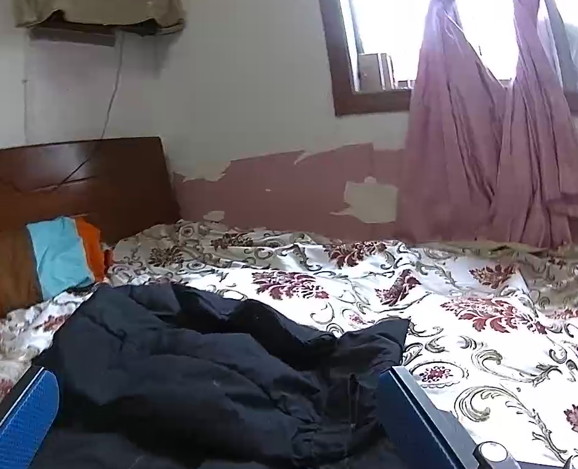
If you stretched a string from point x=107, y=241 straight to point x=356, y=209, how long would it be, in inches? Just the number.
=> 37.8
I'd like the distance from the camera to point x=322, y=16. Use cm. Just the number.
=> 129.8
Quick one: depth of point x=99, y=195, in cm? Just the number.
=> 137.8
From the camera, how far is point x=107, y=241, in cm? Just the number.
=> 138.9
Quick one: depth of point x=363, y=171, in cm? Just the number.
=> 136.0
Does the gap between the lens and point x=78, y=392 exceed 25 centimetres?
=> yes
